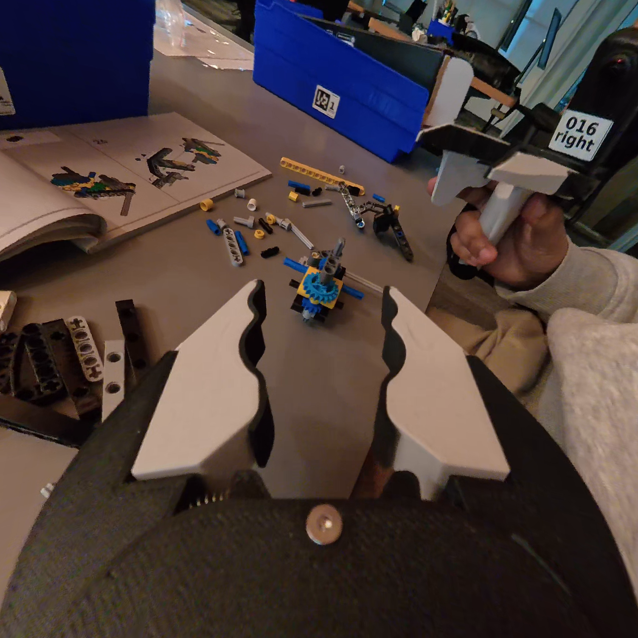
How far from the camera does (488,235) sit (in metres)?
0.249

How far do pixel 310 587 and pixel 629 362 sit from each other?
224 millimetres

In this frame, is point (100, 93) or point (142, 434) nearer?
point (142, 434)

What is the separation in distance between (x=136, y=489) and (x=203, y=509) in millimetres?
17

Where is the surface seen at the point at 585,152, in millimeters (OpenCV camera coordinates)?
(223, -140, 245)

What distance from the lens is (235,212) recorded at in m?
0.262

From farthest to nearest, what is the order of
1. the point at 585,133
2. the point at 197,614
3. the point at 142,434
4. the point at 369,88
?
1. the point at 369,88
2. the point at 585,133
3. the point at 142,434
4. the point at 197,614

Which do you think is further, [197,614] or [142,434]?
[142,434]

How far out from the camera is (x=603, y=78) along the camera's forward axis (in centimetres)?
21.8

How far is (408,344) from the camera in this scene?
96mm

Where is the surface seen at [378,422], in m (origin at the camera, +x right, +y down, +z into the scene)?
(0.018, 0.030, 0.089)

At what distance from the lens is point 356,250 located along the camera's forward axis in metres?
0.287

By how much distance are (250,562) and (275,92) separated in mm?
594

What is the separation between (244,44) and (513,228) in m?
0.665

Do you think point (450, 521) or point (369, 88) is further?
point (369, 88)

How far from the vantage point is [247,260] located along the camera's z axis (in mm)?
230

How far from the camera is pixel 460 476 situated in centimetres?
6.1

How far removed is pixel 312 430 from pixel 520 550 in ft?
0.410

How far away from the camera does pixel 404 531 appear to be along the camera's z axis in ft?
0.161

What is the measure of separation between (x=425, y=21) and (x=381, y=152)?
6226 mm

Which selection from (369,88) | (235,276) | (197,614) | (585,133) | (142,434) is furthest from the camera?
(369,88)

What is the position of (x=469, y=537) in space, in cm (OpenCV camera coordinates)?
(2.4, 3.5, 4.8)

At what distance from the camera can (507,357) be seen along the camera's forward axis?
248 millimetres
